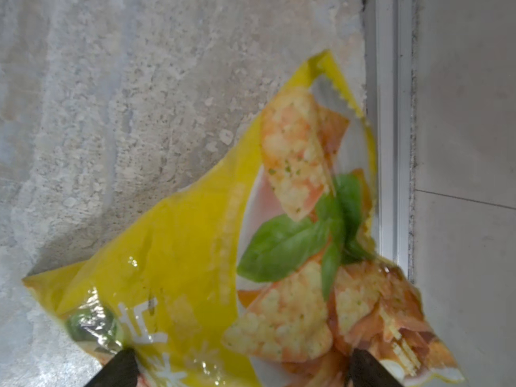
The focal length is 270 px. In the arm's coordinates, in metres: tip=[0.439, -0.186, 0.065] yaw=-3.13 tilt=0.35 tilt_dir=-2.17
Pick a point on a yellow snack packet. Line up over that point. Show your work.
Yellow snack packet: pixel (244, 266)
Going straight down, the gripper lands at: (236, 367)
Error right in the image: about 0.000 m
Error up in the image: about 0.038 m
Image right, in the arm's axes = (cos(yaw), sin(yaw)) = (cos(-3.13), sin(-3.13)) = (-1.000, -0.012)
Image up, in the arm's axes = (-sin(yaw), cos(yaw)) = (0.012, -1.000)
Move = error right * image right + error up * image up = 0.000 * (-1.000, -0.012) + 0.038 * (0.012, -1.000) = (0.000, -0.038) m
Target = tip + move = (0.439, -0.186) + (0.000, -0.038) = (0.439, -0.224) m
Distance to move = sqrt(0.000^2 + (-0.038)^2) = 0.038 m
Lined up before the move (within 0.02 m)? 0.038 >= 0.02, so no
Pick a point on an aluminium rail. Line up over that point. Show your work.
Aluminium rail: pixel (389, 123)
Going straight down, the gripper lands at: (236, 367)
Error right in the image: about 0.123 m
Error up in the image: about 0.091 m
Image right, in the arm's axes = (cos(yaw), sin(yaw)) = (cos(-3.13), sin(-3.13)) = (-1.000, -0.012)
Image up, in the arm's axes = (-sin(yaw), cos(yaw)) = (0.012, -1.000)
Move = error right * image right + error up * image up = 0.123 * (-1.000, -0.012) + 0.091 * (0.012, -1.000) = (-0.122, -0.092) m
Target = tip + move = (0.439, -0.186) + (-0.122, -0.092) = (0.317, -0.278) m
Distance to move = sqrt((-0.122)^2 + (-0.092)^2) = 0.153 m
Lined up before the move (within 0.02 m)? 0.153 >= 0.02, so no
